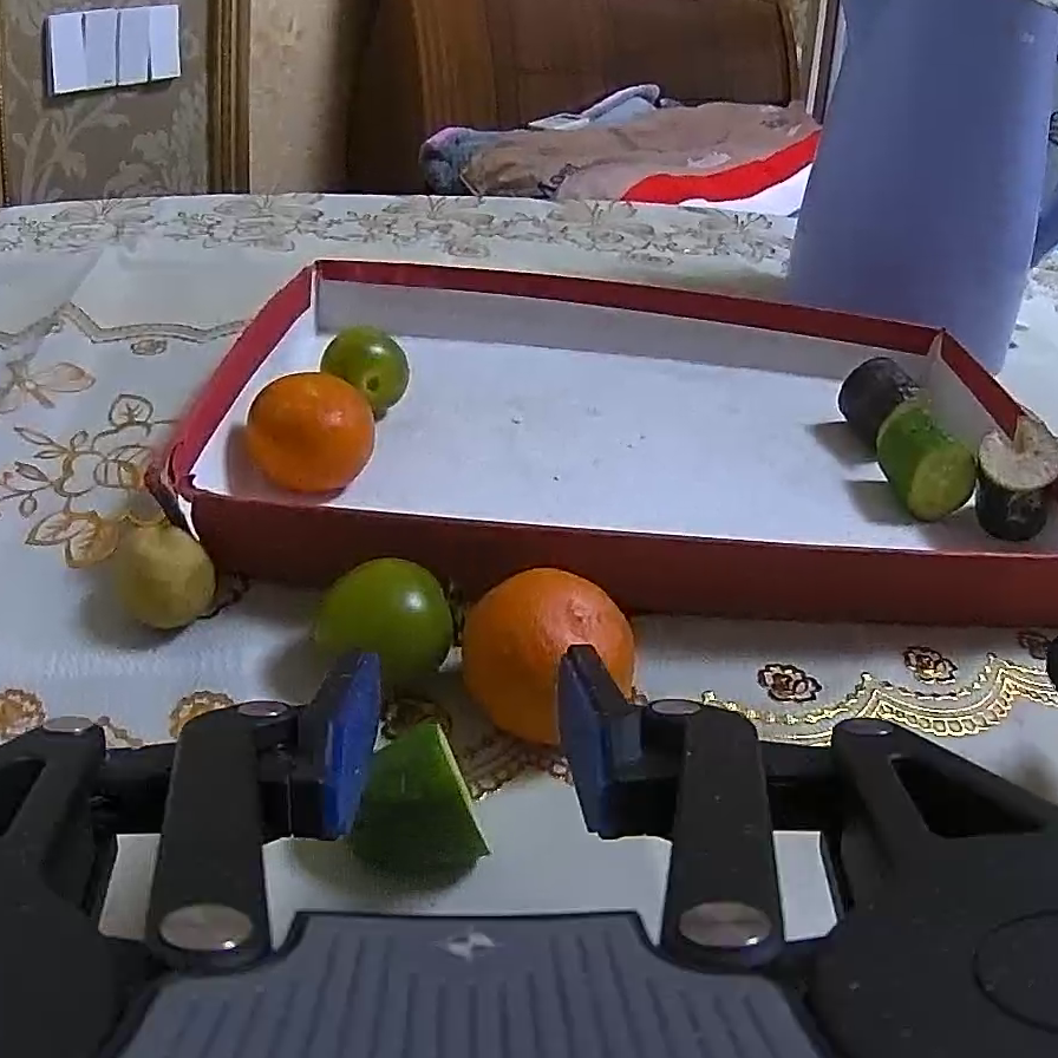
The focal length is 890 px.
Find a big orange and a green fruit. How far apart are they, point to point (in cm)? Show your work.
Big orange: pixel (524, 626), depth ~ 20.1 cm
Green fruit: pixel (387, 605), depth ~ 21.5 cm
Difference across the image ~ 3.3 cm
Depth difference = 21.5 - 20.1 = 1.4 cm
Total distance = sqrt(difference across the image**2 + depth difference**2) = sqrt(3.3**2 + 1.4**2) = 3.6 cm
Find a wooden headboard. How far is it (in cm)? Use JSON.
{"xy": [511, 13], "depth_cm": 130.8}
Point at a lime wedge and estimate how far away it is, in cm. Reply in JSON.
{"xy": [413, 828], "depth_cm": 16.9}
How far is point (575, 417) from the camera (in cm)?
35.7
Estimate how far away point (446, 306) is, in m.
0.405
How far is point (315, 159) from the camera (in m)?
1.216
